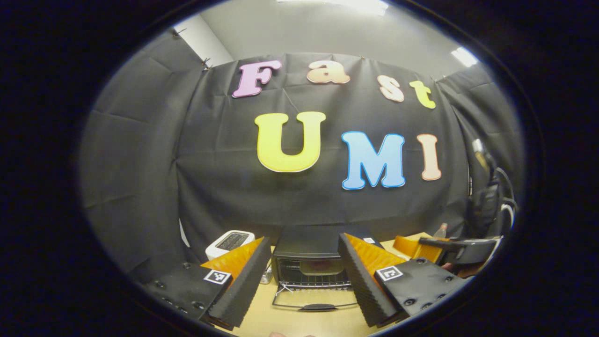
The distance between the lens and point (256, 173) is 26.7 inches.
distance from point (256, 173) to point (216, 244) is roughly 15.6 inches
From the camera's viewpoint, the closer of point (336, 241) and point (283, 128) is point (336, 241).
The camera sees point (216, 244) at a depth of 16.3 inches.
